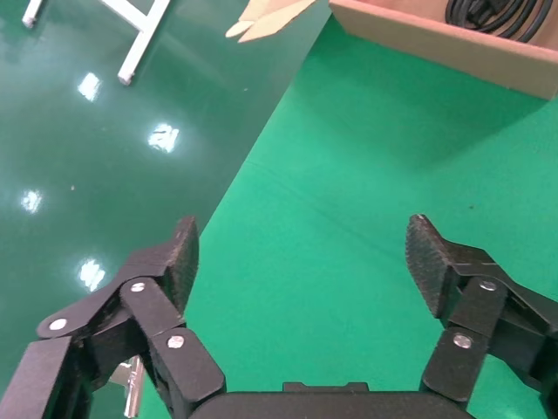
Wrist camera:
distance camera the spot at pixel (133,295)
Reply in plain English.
108 millimeters, roughly.
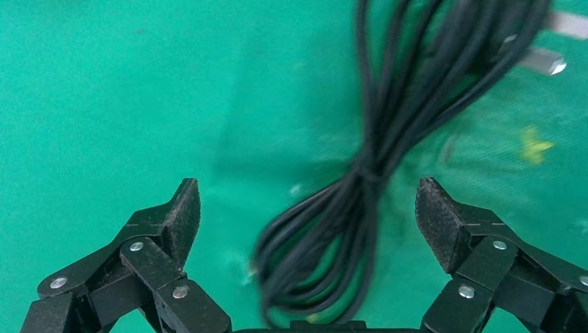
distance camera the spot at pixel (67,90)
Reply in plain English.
219 millimeters, roughly.
